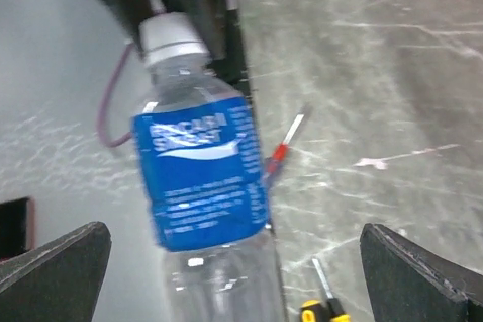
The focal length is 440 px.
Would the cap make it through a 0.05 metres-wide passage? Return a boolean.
True
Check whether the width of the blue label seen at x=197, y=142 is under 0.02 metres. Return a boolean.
False
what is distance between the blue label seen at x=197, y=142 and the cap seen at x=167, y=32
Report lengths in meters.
0.057
